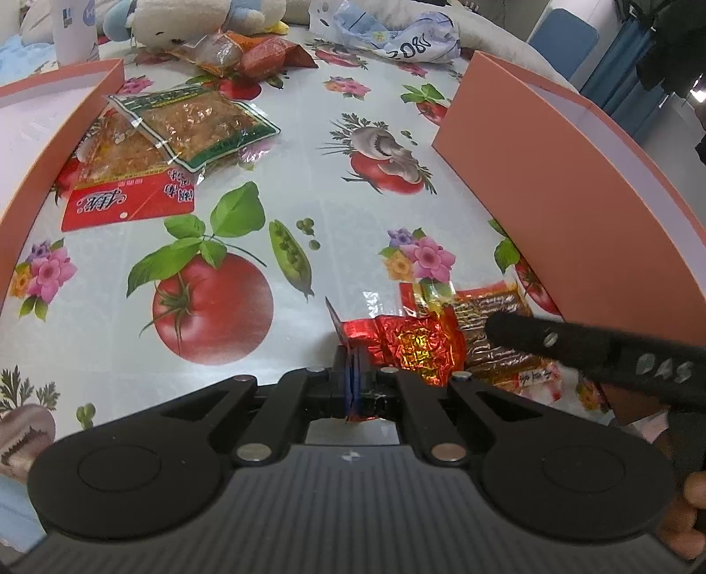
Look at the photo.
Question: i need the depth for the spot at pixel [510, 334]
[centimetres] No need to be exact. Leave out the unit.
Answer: 14

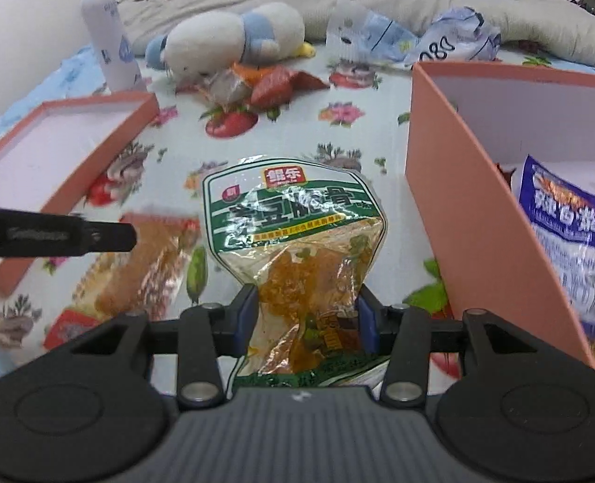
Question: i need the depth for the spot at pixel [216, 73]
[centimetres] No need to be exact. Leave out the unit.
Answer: 47

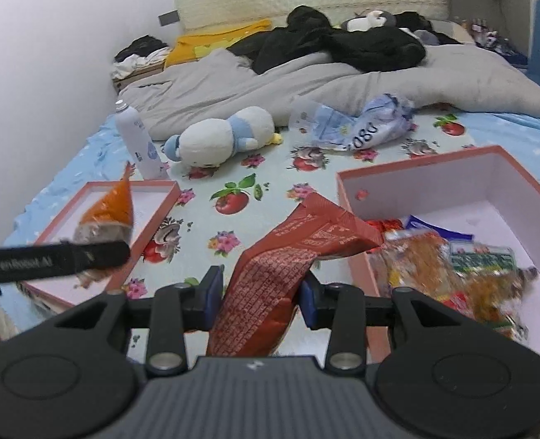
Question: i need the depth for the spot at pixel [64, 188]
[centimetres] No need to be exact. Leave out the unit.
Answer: 81

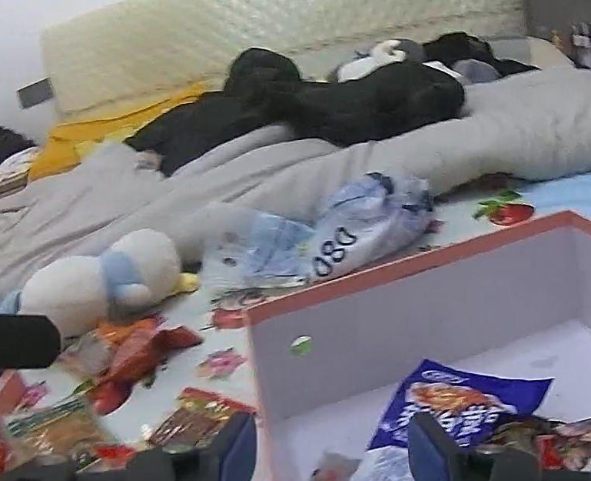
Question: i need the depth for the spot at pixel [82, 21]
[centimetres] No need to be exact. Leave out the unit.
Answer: 199

